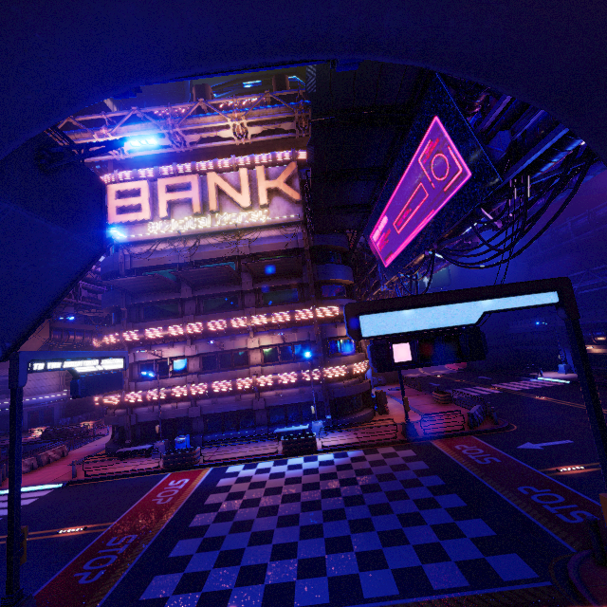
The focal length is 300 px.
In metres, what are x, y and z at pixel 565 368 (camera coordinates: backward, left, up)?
(-34.41, -29.73, -7.37)

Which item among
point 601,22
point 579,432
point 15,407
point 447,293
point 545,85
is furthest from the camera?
point 579,432

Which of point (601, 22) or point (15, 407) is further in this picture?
point (15, 407)

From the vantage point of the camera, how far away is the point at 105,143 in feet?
28.1

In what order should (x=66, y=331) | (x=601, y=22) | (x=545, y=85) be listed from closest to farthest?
(x=601, y=22) < (x=545, y=85) < (x=66, y=331)

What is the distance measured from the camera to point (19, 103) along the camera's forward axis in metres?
5.28

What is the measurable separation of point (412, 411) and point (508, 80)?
25.1 metres

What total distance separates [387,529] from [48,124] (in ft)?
47.7

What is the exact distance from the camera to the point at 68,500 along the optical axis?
16.6 m

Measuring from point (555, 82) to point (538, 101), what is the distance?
403 mm

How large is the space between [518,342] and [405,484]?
3916 cm

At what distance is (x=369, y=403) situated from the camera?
85.1 feet

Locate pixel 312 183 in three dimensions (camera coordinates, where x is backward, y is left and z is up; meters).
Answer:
(-17.45, -0.52, 6.90)

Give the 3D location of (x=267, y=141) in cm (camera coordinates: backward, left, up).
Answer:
(-2844, 333, 1515)

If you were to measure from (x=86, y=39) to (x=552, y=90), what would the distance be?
26.1ft

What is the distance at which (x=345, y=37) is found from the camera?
555 centimetres

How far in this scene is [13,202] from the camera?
7.50m

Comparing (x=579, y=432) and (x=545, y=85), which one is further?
(x=579, y=432)

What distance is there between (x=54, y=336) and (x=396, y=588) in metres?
41.0

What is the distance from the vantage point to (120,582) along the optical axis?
957 cm

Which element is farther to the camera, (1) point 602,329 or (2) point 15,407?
(1) point 602,329

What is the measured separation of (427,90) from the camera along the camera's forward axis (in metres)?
11.2

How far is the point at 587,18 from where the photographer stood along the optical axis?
4.34m
